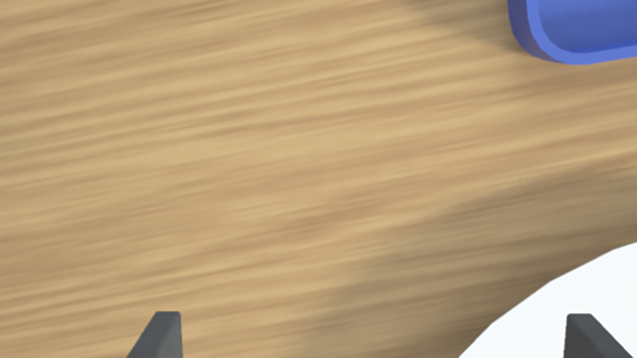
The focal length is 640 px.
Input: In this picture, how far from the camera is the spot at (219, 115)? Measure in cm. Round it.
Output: around 22 cm
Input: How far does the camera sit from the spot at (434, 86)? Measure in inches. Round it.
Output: around 9 in
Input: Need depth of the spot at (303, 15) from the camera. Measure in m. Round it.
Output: around 0.22 m
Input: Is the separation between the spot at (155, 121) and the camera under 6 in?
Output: nope
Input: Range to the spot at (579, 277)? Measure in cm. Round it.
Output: around 21 cm
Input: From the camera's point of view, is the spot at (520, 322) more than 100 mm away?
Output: yep
